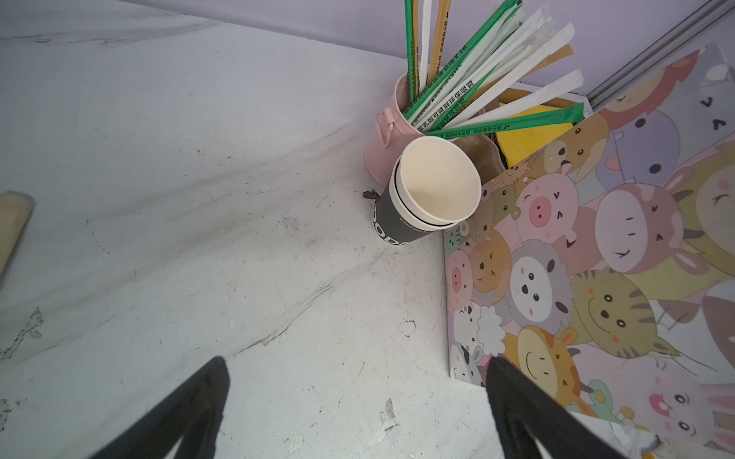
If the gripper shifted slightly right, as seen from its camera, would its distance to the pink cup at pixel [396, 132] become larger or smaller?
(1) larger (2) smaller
2
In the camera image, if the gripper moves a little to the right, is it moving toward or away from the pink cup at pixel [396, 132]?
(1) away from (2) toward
2
